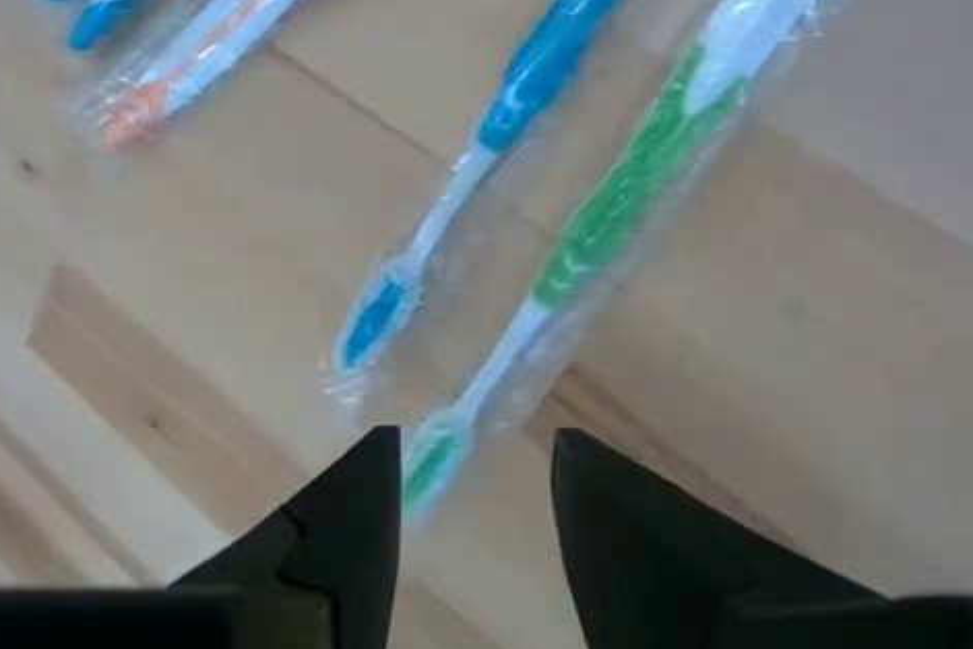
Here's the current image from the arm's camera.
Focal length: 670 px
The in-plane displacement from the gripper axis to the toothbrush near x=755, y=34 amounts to 55 mm to the right and 65 mm up.
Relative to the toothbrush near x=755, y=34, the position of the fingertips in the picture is lower.
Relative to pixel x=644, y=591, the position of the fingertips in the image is higher.
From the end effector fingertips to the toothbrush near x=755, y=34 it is 96 mm.
